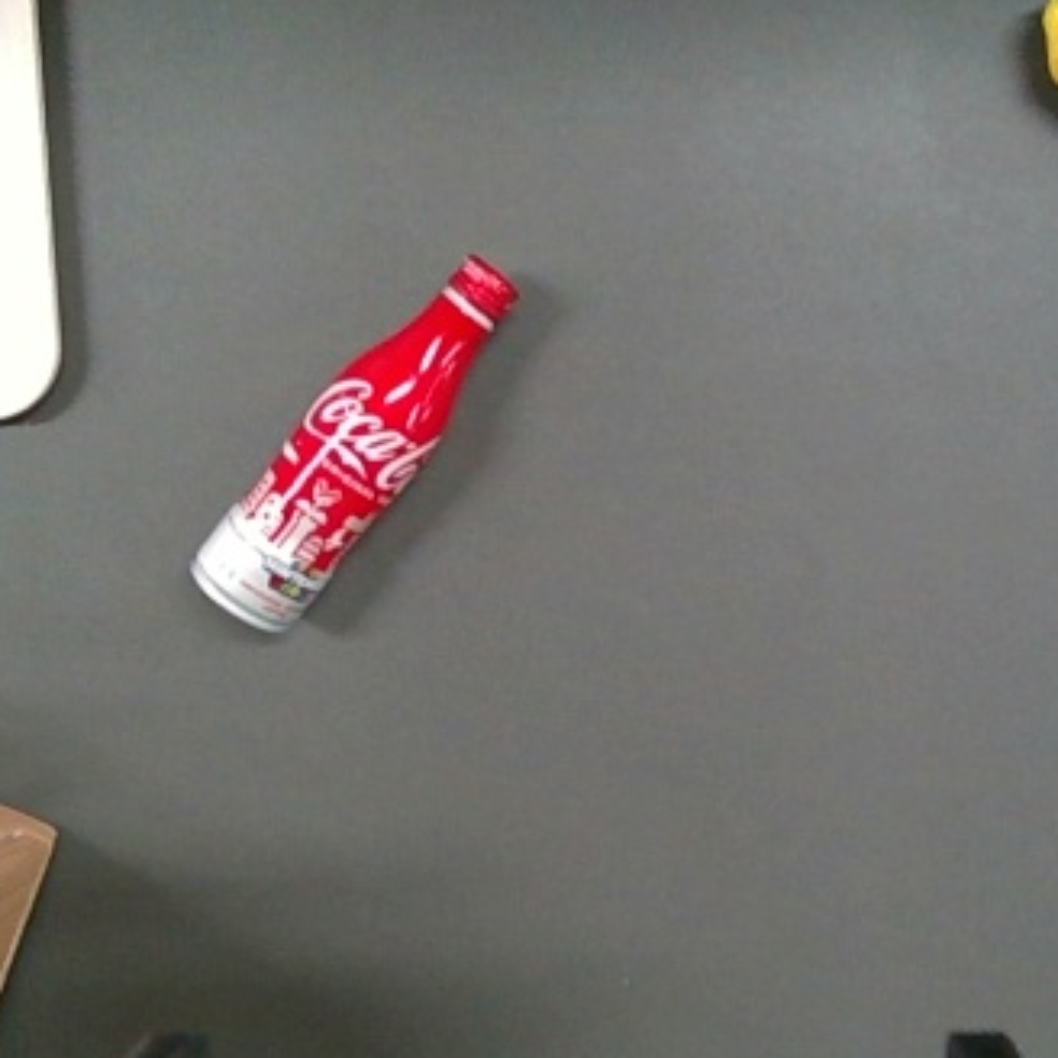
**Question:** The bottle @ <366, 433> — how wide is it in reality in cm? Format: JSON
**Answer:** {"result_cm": 5.0}

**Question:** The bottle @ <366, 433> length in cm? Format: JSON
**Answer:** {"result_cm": 18.8}

